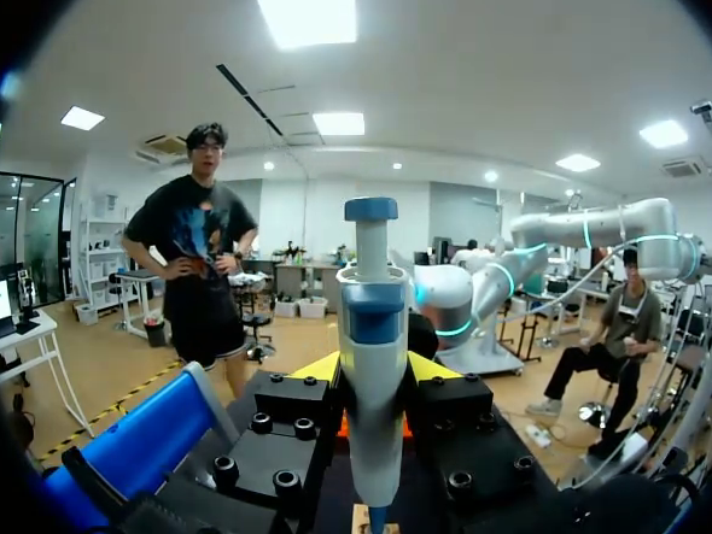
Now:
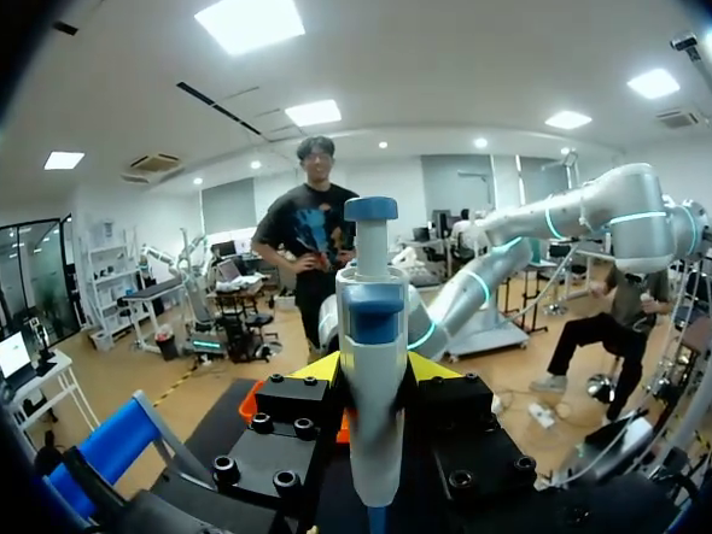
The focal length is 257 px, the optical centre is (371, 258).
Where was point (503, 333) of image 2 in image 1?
[499, 359]
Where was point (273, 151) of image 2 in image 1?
[290, 155]
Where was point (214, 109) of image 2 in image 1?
[245, 100]
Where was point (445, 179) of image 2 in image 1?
[450, 208]
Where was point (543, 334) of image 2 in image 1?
[536, 364]
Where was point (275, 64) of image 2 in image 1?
[317, 66]
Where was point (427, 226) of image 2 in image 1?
[427, 251]
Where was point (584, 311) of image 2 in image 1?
[576, 346]
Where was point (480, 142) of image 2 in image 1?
[490, 176]
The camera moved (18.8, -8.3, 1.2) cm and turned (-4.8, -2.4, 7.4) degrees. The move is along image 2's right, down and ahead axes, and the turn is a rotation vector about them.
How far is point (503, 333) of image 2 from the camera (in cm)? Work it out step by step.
In image 1: (499, 359)
Lens distortion: too large to triangulate
Depth by eye: about 214.1 cm
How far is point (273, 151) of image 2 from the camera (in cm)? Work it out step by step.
In image 1: (290, 155)
Lens distortion: too large to triangulate
Depth by eye: about 366.1 cm
